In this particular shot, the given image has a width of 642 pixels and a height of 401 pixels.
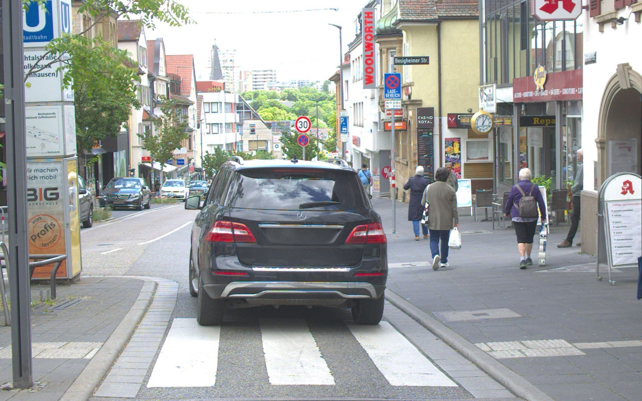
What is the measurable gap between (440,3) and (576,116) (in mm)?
18076

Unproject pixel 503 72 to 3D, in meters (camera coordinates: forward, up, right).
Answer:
(45.56, 4.89, 7.33)

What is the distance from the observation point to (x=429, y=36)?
4537cm

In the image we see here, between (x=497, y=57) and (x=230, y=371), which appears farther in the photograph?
(x=497, y=57)

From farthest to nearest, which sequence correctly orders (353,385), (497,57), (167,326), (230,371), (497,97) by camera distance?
(497,57), (497,97), (167,326), (230,371), (353,385)

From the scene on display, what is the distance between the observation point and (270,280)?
35.2ft

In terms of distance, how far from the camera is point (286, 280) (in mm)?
10797

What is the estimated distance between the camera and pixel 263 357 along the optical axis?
9932 mm

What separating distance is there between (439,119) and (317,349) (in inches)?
1396

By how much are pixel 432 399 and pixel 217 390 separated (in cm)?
157

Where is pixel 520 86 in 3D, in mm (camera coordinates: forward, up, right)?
(38369, 3669, 6743)

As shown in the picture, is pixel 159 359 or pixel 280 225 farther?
pixel 280 225

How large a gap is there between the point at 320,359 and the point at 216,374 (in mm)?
1157

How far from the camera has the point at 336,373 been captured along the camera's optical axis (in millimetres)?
9164

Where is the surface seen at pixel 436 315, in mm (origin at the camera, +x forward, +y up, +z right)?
(13102, -1351, 1342)

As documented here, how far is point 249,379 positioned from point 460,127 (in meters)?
37.3

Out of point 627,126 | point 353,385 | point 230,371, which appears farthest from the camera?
point 627,126

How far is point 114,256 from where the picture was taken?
22662 millimetres

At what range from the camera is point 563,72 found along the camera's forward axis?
3205 cm

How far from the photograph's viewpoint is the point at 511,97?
3989cm

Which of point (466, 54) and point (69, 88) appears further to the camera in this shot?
point (466, 54)

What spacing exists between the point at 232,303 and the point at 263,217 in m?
0.86

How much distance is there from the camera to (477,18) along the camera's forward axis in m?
45.3
